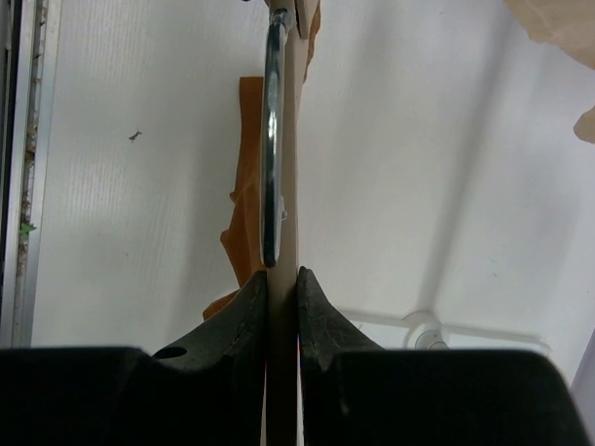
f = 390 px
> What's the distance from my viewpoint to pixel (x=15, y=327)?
376 millimeters
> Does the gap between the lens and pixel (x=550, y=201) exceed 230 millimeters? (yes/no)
Yes
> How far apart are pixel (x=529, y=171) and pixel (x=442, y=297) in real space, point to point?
179 millimeters
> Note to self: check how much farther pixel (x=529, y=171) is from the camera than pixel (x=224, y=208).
61 millimeters
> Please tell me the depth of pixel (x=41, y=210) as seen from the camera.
357 millimeters
